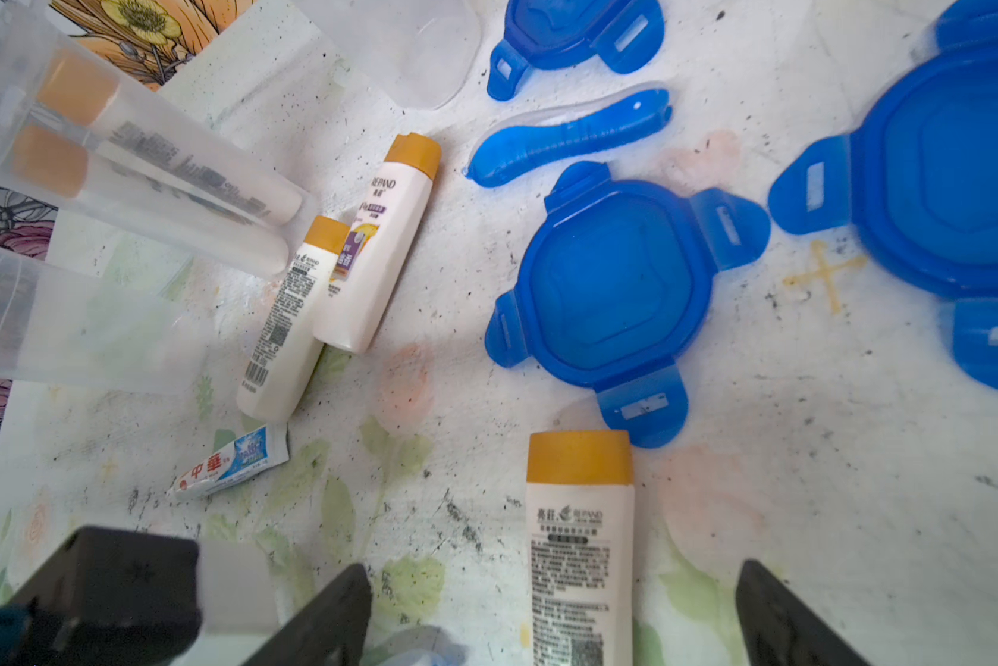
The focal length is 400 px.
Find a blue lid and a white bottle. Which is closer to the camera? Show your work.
Blue lid: at (603, 309), depth ≈ 16.9 cm
White bottle: at (389, 217), depth ≈ 21.6 cm
Comparison: 16.9 < 21.6
Closer: blue lid
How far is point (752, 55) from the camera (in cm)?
17.2
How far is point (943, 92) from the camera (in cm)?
13.1
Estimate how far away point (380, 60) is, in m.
0.224
